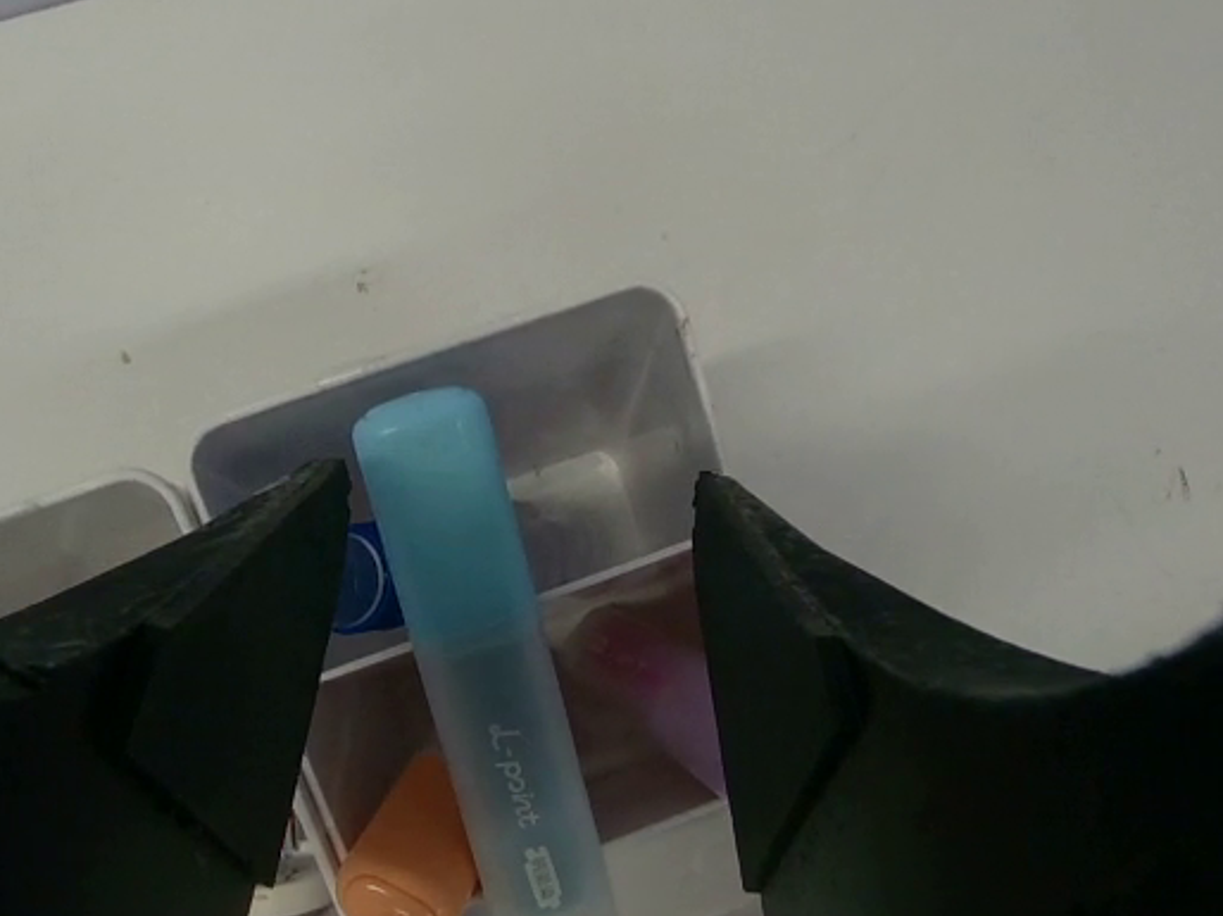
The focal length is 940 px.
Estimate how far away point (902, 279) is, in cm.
31.9
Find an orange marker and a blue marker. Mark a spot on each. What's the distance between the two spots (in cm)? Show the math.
Orange marker: at (412, 874), depth ≈ 16.7 cm
Blue marker: at (427, 453), depth ≈ 16.0 cm
Difference across the image ≈ 7.6 cm
Depth difference = 16.7 - 16.0 = 0.7 cm
Total distance = √(difference across the image² + depth difference²) = √(7.6² + 0.7²) = 7.6 cm
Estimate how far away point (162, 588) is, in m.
0.092
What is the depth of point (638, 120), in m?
0.335
